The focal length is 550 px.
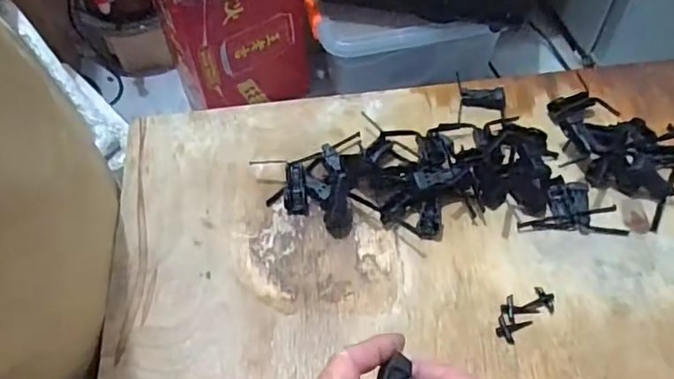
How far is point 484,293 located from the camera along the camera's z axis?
0.475m

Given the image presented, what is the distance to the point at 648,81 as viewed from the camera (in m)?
0.613

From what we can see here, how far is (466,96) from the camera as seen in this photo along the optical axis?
1.919 ft

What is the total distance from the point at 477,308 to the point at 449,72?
610 mm

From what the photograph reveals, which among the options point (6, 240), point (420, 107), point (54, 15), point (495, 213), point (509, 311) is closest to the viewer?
point (6, 240)

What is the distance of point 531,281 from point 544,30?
0.751 meters

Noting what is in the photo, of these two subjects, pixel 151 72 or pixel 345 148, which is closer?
pixel 345 148

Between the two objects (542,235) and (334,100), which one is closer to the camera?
(542,235)

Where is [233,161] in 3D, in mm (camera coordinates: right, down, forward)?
(-105, -28, 564)

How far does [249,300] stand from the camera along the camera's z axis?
0.476 meters

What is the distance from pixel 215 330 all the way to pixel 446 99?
340mm

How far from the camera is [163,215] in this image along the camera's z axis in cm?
52.8

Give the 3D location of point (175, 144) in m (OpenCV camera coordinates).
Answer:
(-0.168, -0.047, 0.578)

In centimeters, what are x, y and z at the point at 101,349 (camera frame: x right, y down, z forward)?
(-19.5, 13.2, 45.7)

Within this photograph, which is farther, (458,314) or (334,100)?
(334,100)

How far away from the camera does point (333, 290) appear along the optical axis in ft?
1.579

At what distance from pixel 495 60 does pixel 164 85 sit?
654 mm

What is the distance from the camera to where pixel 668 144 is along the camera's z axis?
56.0 cm

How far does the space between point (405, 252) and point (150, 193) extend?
0.834 ft

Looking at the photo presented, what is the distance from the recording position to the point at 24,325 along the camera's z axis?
363mm

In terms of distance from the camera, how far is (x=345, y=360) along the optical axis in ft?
1.002

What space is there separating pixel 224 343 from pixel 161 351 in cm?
5.1

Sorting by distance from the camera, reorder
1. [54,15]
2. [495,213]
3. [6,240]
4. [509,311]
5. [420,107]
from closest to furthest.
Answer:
[6,240] → [509,311] → [495,213] → [420,107] → [54,15]
